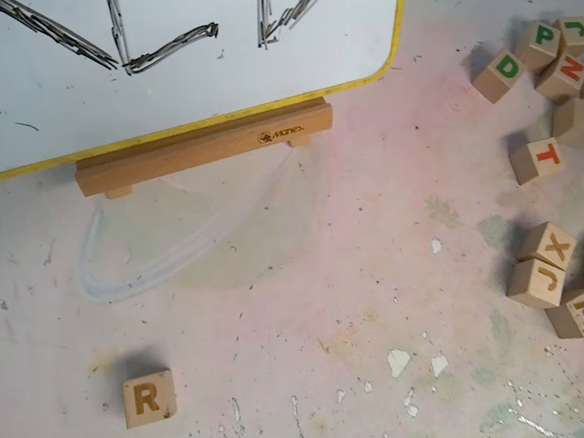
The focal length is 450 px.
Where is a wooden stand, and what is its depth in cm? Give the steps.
Position in the image: (109, 174)
Edge pixels: (78, 184), (331, 117)
Apparent span = √((331 - 78)² + (184 - 117)²) = 262 px
Actual span ≈ 18.7 cm
Depth = focal length × actual span / apparent span = 450 × 18.7 / 262 = 32.1 cm
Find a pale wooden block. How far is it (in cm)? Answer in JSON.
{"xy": [549, 243], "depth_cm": 37.6}
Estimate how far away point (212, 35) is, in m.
0.289
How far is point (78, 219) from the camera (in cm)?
35.4
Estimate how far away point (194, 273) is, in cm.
35.8
